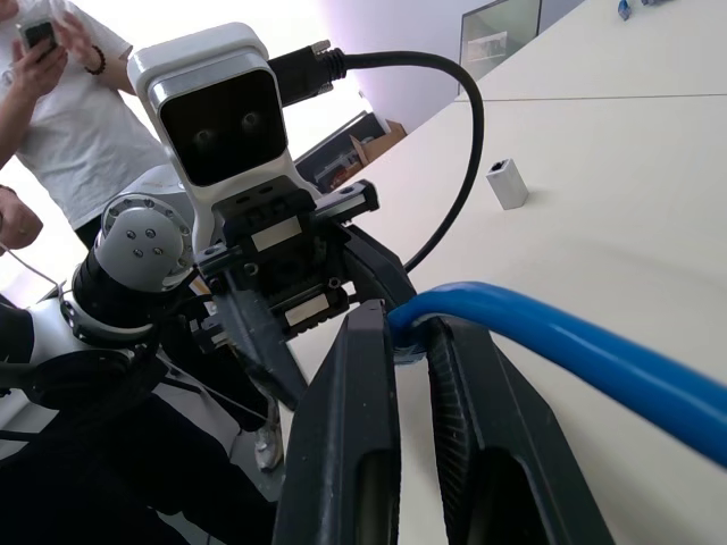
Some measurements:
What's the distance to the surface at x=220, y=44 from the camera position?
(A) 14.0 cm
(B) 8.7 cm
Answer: A
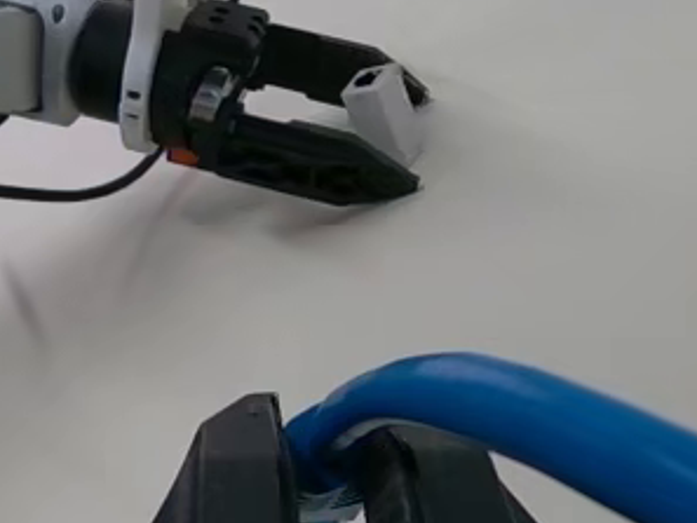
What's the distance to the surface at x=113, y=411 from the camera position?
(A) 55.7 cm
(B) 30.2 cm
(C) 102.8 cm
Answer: B
